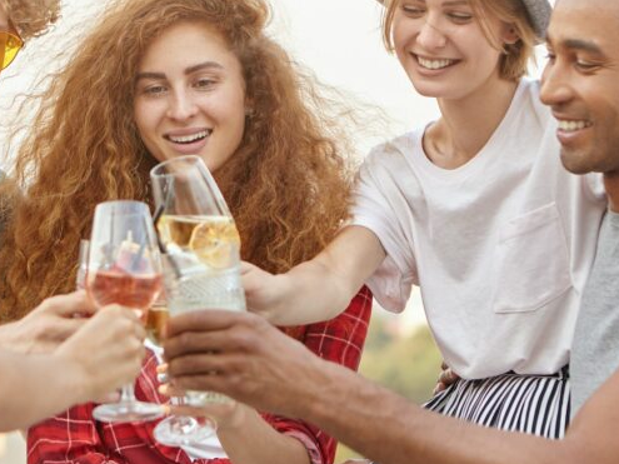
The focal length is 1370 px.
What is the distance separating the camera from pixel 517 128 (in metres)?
3.60

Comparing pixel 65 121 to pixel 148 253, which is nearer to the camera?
pixel 148 253

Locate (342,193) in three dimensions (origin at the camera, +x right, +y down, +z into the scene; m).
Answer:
(0.09, -0.10, 3.73)

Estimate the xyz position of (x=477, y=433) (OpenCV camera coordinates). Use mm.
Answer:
(316, 382, 2615)

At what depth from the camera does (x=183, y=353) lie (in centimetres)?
252

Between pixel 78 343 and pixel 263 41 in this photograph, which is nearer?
pixel 78 343

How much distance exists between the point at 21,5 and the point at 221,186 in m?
0.76

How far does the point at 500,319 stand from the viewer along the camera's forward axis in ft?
11.2

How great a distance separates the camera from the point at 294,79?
3957 millimetres

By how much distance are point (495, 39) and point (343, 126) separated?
2.09 ft

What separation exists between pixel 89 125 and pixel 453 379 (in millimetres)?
1219

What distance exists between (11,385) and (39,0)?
2.05 metres

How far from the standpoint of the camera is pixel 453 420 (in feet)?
8.64

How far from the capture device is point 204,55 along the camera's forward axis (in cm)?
376

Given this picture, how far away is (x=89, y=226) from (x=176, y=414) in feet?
3.59

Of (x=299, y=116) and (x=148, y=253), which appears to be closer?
(x=148, y=253)

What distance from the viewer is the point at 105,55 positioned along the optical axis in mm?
3797

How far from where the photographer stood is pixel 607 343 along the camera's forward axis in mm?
2984

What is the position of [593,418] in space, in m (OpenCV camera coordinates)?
(0.53, 0.35, 2.61)

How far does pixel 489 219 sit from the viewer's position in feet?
11.5

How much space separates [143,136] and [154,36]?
0.28 metres

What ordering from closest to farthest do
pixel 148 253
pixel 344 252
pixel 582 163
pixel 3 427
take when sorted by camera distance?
pixel 3 427, pixel 148 253, pixel 582 163, pixel 344 252

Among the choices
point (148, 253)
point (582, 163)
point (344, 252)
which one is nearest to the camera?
point (148, 253)
